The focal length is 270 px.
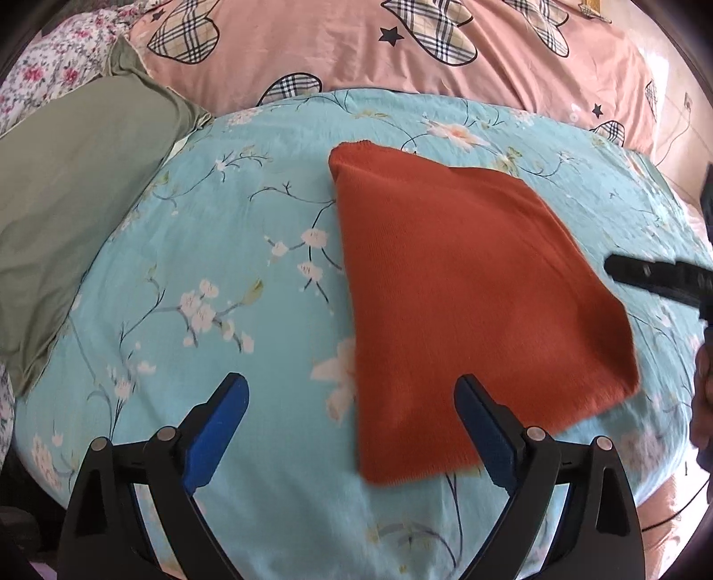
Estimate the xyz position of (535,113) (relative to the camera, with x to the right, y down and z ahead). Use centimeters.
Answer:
(42.3, -42.5, 41.2)

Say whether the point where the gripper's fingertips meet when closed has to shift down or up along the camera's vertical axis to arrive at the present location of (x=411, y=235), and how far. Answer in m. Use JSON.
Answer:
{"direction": "up", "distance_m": 0.084}

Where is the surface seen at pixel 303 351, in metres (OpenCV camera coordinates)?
(-0.034, 0.037, 0.195)

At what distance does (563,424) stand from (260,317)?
242 mm

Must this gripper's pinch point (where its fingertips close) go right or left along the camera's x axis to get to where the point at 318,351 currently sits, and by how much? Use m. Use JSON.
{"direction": "left", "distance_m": 0.023}

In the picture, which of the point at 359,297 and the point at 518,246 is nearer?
the point at 359,297

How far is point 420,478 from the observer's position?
0.452 feet

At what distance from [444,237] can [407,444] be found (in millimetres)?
153

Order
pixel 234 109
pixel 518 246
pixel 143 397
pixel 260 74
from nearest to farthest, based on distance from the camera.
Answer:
1. pixel 143 397
2. pixel 518 246
3. pixel 260 74
4. pixel 234 109

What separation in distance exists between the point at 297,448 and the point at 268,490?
35mm

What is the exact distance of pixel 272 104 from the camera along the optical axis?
1.431 ft

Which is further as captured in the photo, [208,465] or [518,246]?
[518,246]

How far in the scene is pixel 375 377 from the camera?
15.2 cm

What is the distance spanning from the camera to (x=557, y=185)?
1.063 feet

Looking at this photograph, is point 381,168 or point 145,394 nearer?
point 145,394

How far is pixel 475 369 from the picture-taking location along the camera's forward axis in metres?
0.151

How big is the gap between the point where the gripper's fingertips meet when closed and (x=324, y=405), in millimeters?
54

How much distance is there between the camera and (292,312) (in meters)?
0.216

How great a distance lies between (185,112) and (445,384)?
0.634m

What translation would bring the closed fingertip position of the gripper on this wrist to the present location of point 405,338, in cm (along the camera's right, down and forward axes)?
(3.3, -1.2, 3.0)

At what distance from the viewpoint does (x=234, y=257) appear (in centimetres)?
25.6

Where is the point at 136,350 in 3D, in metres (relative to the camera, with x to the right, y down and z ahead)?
(-0.195, 0.046, 0.191)

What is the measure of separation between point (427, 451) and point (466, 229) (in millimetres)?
175

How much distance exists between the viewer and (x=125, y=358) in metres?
0.187

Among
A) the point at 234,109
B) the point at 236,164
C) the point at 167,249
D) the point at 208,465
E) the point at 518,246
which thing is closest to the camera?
the point at 208,465

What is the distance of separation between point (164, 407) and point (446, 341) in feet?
0.687

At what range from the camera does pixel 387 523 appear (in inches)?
4.84
